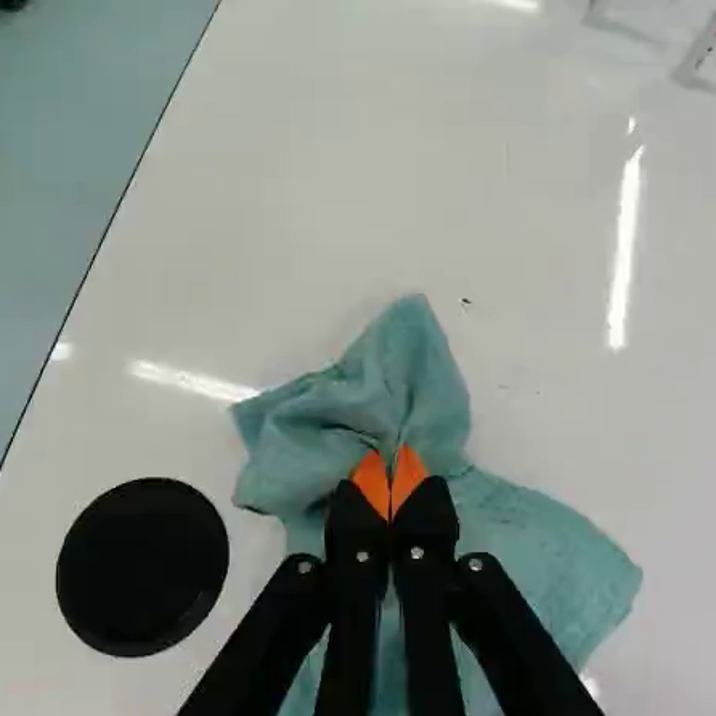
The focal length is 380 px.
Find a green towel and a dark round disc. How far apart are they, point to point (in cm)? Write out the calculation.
Green towel: pixel (395, 392), depth ~ 21.4 cm
Dark round disc: pixel (145, 553), depth ~ 20.5 cm
Offset in the image plane ~ 16.0 cm
Depth offset = 21.4 - 20.5 = 0.9 cm
Total distance = sqrt(offset in the image plane**2 + depth offset**2) = sqrt(16.0**2 + 0.9**2) = 16.0 cm
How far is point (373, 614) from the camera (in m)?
0.109
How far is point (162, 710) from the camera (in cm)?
18.8
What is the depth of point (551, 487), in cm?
22.6
